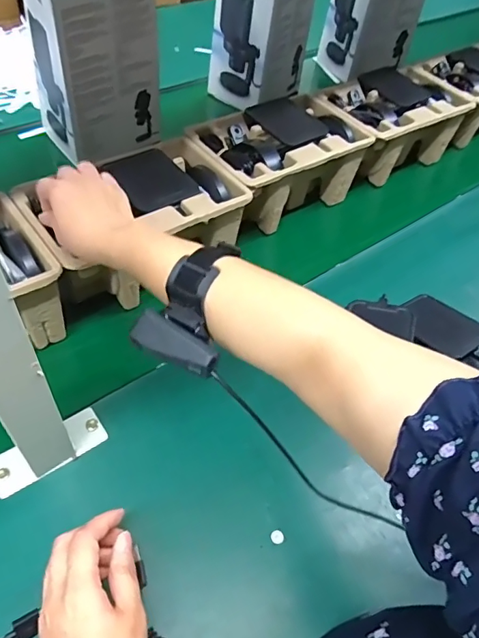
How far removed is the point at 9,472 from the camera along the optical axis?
416 millimetres

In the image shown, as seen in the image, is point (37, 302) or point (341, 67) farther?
point (341, 67)

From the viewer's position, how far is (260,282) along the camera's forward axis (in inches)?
13.50

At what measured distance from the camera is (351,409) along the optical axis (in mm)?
288

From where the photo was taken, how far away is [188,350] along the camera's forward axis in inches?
14.42

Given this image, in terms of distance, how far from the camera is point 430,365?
28.8cm

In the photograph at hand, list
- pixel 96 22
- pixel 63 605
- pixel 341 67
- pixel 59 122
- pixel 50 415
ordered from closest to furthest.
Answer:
1. pixel 63 605
2. pixel 50 415
3. pixel 96 22
4. pixel 59 122
5. pixel 341 67

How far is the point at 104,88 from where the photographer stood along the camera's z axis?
66.0 cm

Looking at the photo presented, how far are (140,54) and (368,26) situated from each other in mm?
503

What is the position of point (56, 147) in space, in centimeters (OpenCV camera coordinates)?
(-28.6, -26.8, 74.4)

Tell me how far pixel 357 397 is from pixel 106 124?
1.940 feet

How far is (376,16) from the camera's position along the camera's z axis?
0.908 meters

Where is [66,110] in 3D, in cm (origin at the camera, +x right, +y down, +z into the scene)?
(-23.6, -28.5, 65.0)

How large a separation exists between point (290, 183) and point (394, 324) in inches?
8.76

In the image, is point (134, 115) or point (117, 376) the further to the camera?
point (134, 115)

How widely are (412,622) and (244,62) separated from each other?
83.0 cm

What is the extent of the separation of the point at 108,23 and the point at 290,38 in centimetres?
37.0

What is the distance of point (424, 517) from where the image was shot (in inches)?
9.16

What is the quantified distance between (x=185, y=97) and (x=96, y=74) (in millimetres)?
327

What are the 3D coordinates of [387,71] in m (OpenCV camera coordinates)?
(0.247, -0.413, 0.795)

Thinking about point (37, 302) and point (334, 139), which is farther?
point (334, 139)

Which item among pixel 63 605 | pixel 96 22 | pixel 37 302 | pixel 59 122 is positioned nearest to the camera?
pixel 63 605

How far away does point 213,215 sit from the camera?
51.5 cm
